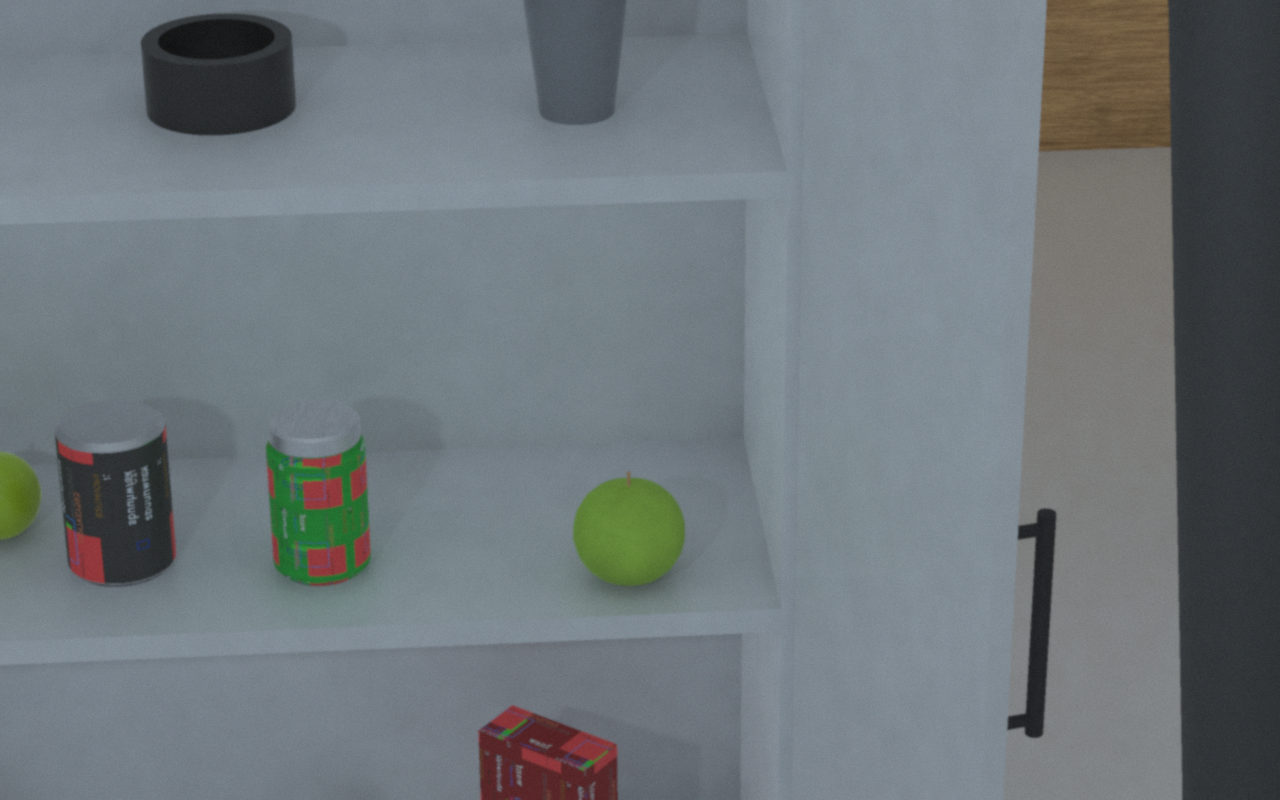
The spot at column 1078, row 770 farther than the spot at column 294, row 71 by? roughly 1.3 feet
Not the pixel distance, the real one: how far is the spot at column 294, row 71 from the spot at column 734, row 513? roughly 1.4 feet
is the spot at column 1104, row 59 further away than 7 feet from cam yes
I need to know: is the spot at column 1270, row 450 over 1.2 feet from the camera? yes
